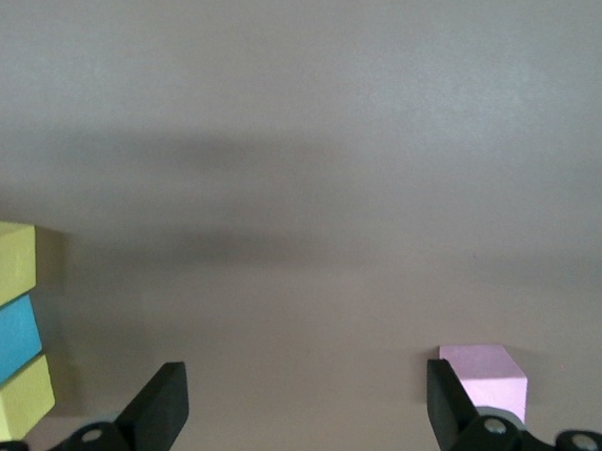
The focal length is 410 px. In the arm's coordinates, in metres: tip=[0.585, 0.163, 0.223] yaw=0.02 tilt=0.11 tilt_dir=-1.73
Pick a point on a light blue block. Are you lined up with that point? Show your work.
Light blue block: at (18, 339)
Where the gripper would land: (325, 224)
Error right in the picture ≈ -0.293 m
Error up in the picture ≈ -0.101 m
Picture right, in the arm's axes = (cos(yaw), sin(yaw)) = (cos(0.02), sin(0.02)) = (1.000, 0.020)
Picture up, in the arm's axes = (-sin(yaw), cos(yaw)) = (-0.020, 1.000)
Move = error right · picture right + error up · picture up = -0.293 · (1.000, 0.020) + (-0.101) · (-0.020, 1.000) = (-0.291, -0.107) m
New position = tip + move = (0.585, 0.163) + (-0.291, -0.107) = (0.294, 0.056) m
Distance to move = √((-0.291)² + (-0.107)²) = 0.310 m
Lined up (within 0.02 m)? 0.310 ≥ 0.02, so no
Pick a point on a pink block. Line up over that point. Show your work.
Pink block: at (493, 381)
Where the gripper would land: (325, 224)
Error right in the picture ≈ 0.148 m
Error up in the picture ≈ -0.132 m
Picture right, in the arm's axes = (cos(yaw), sin(yaw)) = (cos(0.02), sin(0.02)) = (1.000, 0.020)
Picture up, in the arm's axes = (-sin(yaw), cos(yaw)) = (-0.020, 1.000)
Move = error right · picture right + error up · picture up = 0.148 · (1.000, 0.020) + (-0.132) · (-0.020, 1.000) = (0.151, -0.129) m
New position = tip + move = (0.585, 0.163) + (0.151, -0.129) = (0.736, 0.034) m
Distance to move = √(0.151² + (-0.129)²) = 0.199 m
Lined up before moving (within 0.02 m)? 0.199 ≥ 0.02, so no
